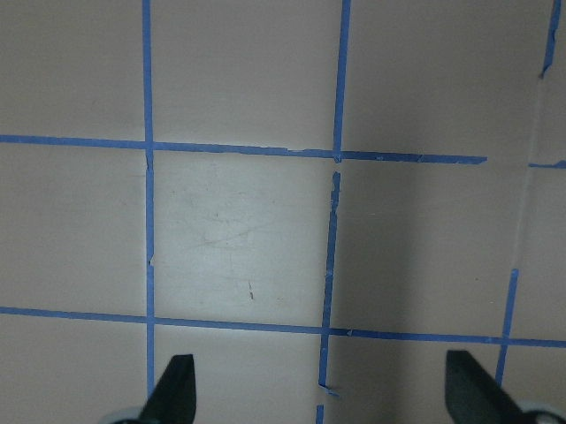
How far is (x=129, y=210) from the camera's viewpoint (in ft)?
1.767

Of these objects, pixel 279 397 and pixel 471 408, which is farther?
pixel 279 397

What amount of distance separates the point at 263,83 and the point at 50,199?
1.031 ft

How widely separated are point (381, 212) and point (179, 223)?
0.860ft

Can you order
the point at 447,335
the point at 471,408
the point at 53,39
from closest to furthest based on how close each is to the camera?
the point at 471,408 → the point at 53,39 → the point at 447,335

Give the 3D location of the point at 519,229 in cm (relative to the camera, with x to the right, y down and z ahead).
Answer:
(29.3, 2.3, 52.8)

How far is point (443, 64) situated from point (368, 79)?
0.090 m

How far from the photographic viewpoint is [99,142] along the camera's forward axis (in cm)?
52.2

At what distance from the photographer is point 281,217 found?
53.4 centimetres

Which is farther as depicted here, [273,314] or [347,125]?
[273,314]

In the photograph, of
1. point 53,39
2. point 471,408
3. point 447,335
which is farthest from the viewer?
point 447,335

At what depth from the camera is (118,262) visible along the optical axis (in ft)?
1.816

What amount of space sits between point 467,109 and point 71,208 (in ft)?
1.696

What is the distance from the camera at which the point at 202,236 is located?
54.2 cm

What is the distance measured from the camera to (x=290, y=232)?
538 millimetres

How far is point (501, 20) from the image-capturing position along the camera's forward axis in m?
0.478

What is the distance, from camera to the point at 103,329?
57.3 centimetres

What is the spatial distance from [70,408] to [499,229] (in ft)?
2.128

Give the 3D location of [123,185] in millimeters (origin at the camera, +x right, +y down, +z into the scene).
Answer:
(-215, -33, 532)

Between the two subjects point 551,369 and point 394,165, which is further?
point 551,369

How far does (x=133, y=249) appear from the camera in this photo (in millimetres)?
549

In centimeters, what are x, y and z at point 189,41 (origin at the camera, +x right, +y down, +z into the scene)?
(-12.0, -20.3, 49.4)

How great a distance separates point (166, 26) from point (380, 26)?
25.3 cm
